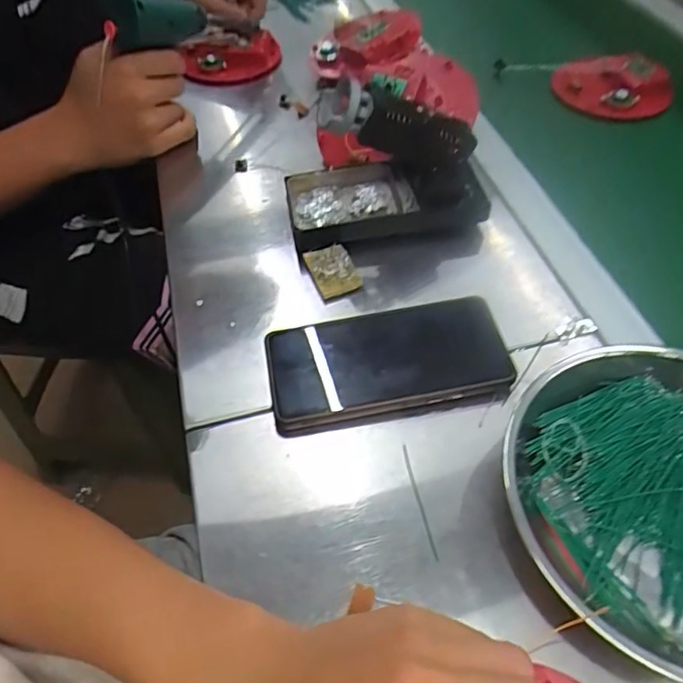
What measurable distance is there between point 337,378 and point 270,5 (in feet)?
2.15

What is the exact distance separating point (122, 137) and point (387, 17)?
31.2cm

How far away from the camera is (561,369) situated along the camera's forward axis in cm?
36.0

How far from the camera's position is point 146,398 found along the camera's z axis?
1.16 metres

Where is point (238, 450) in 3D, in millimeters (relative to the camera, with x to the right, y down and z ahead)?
(-68, 72, 375)

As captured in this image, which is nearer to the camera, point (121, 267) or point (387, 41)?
point (387, 41)

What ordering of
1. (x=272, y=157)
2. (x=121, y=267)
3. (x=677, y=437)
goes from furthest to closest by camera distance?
1. (x=121, y=267)
2. (x=272, y=157)
3. (x=677, y=437)

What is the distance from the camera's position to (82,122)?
53.5 cm

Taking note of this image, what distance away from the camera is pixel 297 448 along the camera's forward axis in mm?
384

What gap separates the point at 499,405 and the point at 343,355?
0.11 m

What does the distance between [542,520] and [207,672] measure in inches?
7.88

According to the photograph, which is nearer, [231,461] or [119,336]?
[231,461]

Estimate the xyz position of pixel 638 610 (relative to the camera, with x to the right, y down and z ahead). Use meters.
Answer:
(0.158, 0.143, 0.300)

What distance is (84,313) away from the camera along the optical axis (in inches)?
28.69

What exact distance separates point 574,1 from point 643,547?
3.076ft

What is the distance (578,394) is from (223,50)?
0.58m

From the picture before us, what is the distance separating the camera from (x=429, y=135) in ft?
1.45

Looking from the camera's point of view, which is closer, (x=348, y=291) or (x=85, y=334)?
(x=348, y=291)

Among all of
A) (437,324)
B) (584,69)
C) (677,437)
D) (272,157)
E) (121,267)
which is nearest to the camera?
(677,437)

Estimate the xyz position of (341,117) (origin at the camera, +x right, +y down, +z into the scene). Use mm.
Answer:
(0, -162, 409)

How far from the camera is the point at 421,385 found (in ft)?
1.23

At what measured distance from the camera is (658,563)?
12.32 inches

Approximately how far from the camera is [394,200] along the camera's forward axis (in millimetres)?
493
